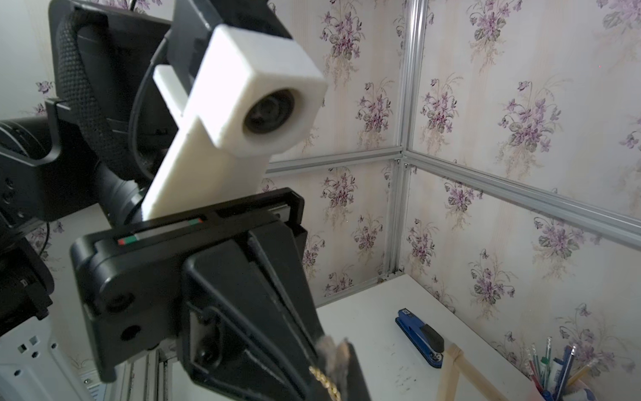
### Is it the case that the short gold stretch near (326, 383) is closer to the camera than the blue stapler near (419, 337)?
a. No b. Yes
b

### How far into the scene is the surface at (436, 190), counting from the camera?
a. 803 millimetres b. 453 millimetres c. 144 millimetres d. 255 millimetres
a

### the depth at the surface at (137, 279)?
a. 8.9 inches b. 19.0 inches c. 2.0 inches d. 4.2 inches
d

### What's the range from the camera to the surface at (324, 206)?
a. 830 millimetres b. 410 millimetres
a

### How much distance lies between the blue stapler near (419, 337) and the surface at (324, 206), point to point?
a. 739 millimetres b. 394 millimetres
b

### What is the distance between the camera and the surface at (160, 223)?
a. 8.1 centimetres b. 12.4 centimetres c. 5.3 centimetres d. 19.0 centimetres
b

